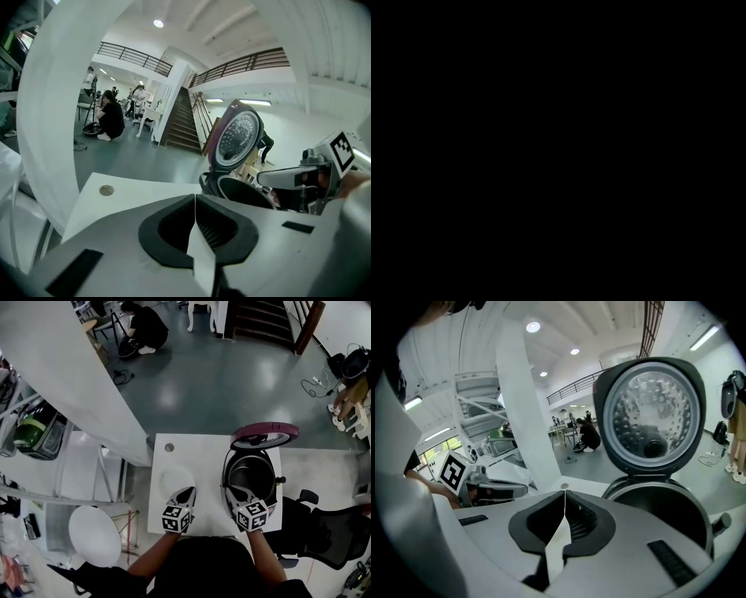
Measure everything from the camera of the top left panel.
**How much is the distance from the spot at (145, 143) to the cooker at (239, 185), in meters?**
2.246 meters

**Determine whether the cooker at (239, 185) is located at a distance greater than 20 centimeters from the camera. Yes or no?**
Yes

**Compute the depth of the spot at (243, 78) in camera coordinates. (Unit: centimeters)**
220.4 centimeters

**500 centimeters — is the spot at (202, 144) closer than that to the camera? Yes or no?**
Yes

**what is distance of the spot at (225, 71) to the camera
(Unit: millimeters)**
3185 millimeters

